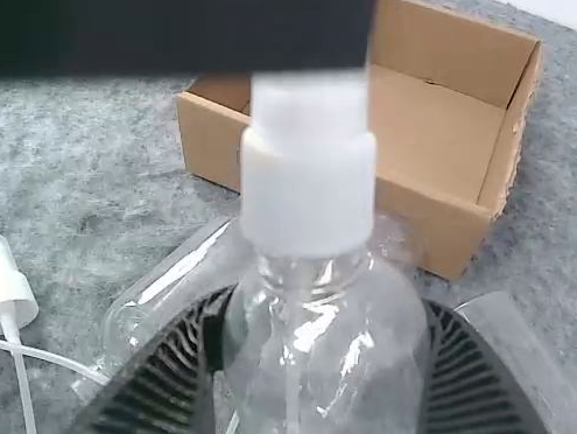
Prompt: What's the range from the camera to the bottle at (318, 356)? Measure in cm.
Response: Seen from the camera, the bottle at (318, 356) lies at a depth of 10.0 cm.

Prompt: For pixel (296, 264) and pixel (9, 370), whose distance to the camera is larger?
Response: Of the pair pixel (296, 264) and pixel (9, 370), the one farther out is pixel (9, 370).

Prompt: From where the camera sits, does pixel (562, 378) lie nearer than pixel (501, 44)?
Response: yes

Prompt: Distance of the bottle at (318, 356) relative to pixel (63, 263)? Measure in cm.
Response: From pixel (63, 263) to the bottle at (318, 356) it is 18.5 cm.

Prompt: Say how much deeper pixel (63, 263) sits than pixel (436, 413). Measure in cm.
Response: Along the optical axis, pixel (63, 263) is offset behind pixel (436, 413) by 15.7 cm.

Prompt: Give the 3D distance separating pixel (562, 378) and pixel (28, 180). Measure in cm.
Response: A straight line from pixel (562, 378) to pixel (28, 180) would be 27.4 cm long.

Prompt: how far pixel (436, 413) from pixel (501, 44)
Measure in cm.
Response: The straight-line distance between pixel (436, 413) and pixel (501, 44) is 29.8 cm.

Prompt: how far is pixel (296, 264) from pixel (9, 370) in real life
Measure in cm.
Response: Between pixel (9, 370) and pixel (296, 264), the distance is 17.9 cm.

